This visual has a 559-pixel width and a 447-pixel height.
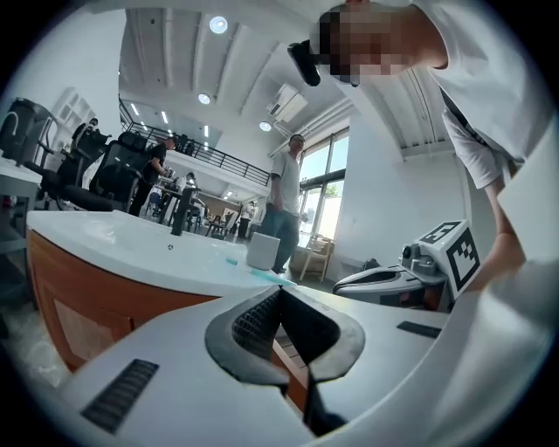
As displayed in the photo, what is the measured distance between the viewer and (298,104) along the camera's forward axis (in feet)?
13.335

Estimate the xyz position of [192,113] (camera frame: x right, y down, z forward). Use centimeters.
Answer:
(-448.3, -546.9, 481.0)

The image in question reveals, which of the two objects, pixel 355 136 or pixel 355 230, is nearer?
pixel 355 230

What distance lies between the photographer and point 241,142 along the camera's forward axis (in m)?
6.253

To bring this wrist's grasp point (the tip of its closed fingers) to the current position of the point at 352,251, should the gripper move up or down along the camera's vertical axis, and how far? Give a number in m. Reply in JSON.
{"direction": "down", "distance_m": 0.600}

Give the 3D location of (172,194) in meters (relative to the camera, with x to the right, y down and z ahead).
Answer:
(-1.779, -0.443, 1.782)

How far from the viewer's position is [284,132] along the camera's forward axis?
18.910ft

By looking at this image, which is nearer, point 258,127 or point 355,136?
point 355,136

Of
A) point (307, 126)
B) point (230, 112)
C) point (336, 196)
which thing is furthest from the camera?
point (230, 112)

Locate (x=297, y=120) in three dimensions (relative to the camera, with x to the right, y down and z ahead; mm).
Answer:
(761, -4635, 5121)

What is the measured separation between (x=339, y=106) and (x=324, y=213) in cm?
390.0

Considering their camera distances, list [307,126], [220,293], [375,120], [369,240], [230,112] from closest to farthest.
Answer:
[220,293] → [375,120] → [369,240] → [307,126] → [230,112]

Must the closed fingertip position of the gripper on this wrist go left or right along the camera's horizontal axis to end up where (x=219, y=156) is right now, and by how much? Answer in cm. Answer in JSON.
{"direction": "left", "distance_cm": 310.5}

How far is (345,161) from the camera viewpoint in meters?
3.759

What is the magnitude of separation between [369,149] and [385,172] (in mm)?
850

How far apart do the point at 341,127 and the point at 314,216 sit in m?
3.616

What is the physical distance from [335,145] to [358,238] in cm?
374.4

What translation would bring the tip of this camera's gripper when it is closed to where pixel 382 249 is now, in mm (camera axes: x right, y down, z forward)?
(1856, 466, 1932)

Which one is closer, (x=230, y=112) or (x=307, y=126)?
(x=307, y=126)

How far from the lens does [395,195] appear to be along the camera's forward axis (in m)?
2.047

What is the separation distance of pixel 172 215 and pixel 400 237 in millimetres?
4271

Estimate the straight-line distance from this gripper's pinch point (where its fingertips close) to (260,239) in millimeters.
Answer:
311

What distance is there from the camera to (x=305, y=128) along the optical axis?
485.9cm

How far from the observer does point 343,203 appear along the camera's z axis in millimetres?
3095

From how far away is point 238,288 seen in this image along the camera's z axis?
9.31 inches

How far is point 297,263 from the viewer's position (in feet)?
8.873

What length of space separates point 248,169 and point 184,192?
678.1cm
